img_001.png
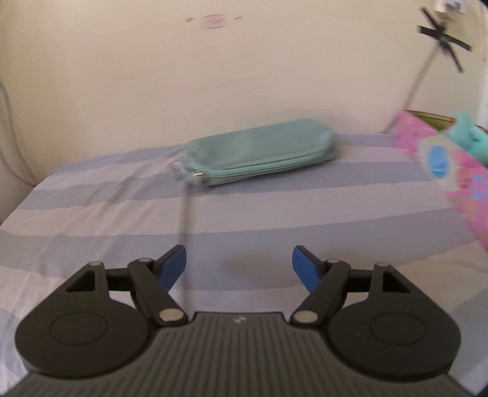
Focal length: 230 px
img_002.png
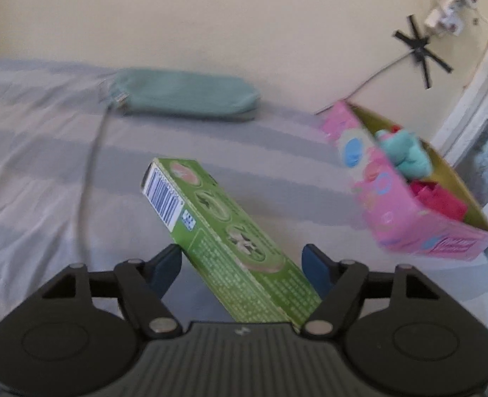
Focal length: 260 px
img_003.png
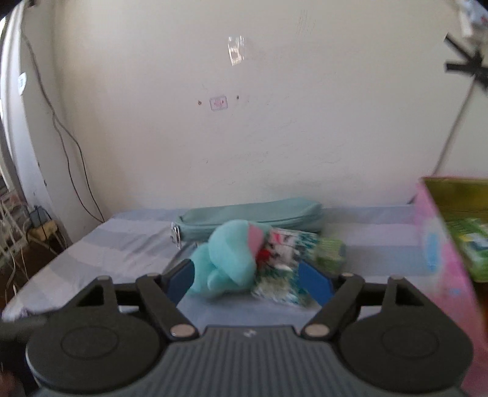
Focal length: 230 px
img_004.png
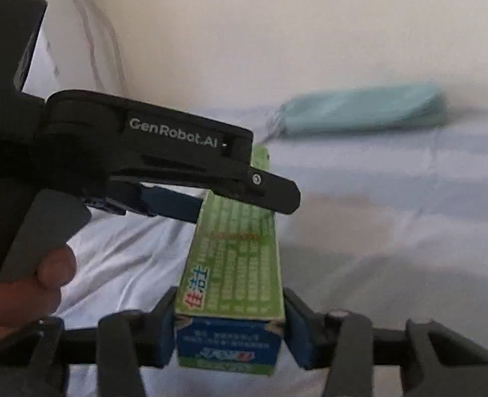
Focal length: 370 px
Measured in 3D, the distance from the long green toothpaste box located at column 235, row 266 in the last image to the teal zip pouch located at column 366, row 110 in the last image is fourteen inches.
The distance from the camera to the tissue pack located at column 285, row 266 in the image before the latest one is nine inches.
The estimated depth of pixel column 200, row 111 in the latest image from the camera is thirty inches.
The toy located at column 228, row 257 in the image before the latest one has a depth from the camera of eight inches.
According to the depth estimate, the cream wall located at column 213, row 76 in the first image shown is fourteen inches from the camera.
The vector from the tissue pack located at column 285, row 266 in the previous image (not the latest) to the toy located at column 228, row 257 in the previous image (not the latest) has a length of two inches.
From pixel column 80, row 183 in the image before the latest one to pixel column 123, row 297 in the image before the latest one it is twenty-nine inches.
